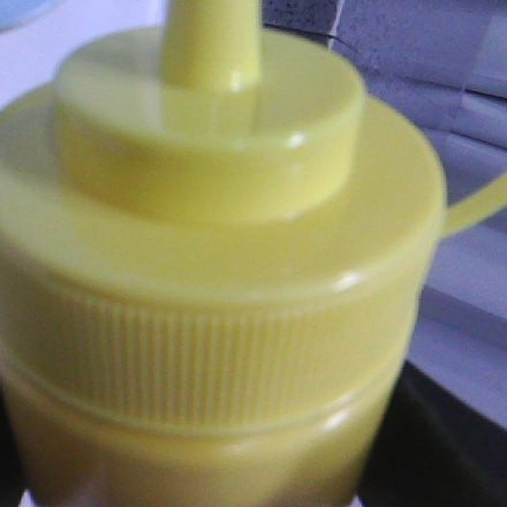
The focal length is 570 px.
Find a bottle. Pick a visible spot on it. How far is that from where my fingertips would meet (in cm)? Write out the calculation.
Where the fingertips would meet: pixel (204, 372), depth ≈ 11.7 cm
Bottle: pixel (207, 221), depth ≈ 6.2 cm
Forward = object depth - fingertip depth = 6.2 - 11.7 = -5.5 cm
Right of the fingertips ≈ -0.1 cm
Down from the fingertips ≈ -3.1 cm
Distance = sqrt(forward^2 + right^2 + down^2) = sqrt((-5.5)^2 + (-0.1)^2 + (-3.1)^2) = 6.3 cm
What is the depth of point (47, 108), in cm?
8.0
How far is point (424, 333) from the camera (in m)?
0.923
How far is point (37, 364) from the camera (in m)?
0.067
